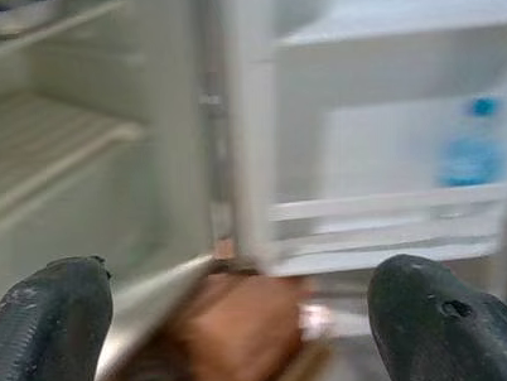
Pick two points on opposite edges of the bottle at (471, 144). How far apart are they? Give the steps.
Actual size ~ 11.4 cm
Opposite edges: (471, 102), (471, 184)
Size in pixels = 184 - 102 = 82 px
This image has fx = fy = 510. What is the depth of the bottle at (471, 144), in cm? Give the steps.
Depth = focal length * actual size / size in pixels = 510 * 11.4 / 82 = 70.9 cm
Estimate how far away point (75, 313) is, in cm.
7.8
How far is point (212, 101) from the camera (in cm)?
69.4
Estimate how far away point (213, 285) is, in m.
0.917
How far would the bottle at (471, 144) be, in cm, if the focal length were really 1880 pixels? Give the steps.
Depth = focal length * actual size / size in pixels = 1880 * 11.4 / 82 = 261.4 cm
